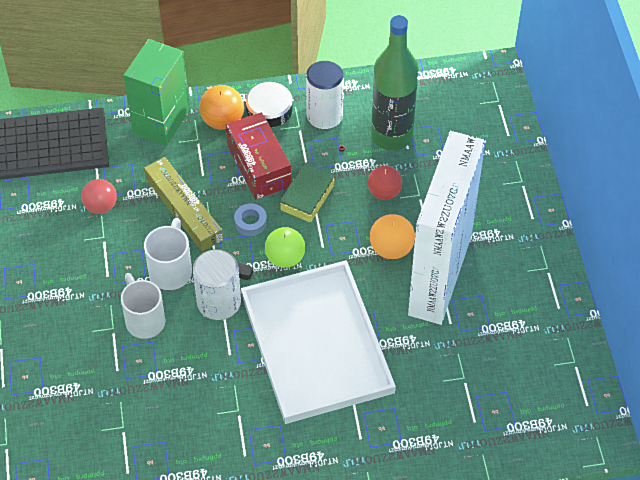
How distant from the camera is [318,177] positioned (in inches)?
106.63

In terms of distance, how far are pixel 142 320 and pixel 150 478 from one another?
0.857ft

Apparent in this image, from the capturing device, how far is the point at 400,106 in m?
2.676

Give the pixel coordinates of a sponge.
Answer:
(307, 192)

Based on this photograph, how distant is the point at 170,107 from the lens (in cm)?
273.3

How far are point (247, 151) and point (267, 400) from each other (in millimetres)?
461

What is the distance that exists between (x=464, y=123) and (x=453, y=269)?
1.314 ft

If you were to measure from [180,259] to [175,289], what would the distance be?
0.082m

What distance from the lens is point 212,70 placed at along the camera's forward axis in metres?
3.879

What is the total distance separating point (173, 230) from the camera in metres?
2.587

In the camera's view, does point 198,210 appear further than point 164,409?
Yes

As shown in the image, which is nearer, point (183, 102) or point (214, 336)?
point (214, 336)

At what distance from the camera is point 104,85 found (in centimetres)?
380.3

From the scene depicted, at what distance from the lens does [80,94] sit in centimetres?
383.5

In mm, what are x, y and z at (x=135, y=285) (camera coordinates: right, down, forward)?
(-303, 75, 2537)

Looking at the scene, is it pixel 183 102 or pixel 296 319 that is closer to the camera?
pixel 296 319

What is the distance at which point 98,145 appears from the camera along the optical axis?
2764 millimetres

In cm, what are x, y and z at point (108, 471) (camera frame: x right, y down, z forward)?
(-33.2, 36.4, 242.5)
